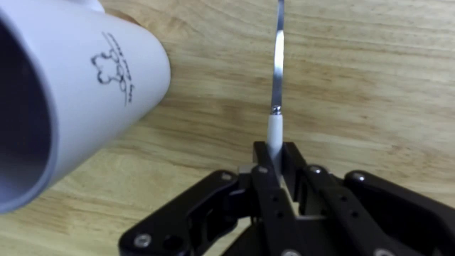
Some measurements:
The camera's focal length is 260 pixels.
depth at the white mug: 8.5cm
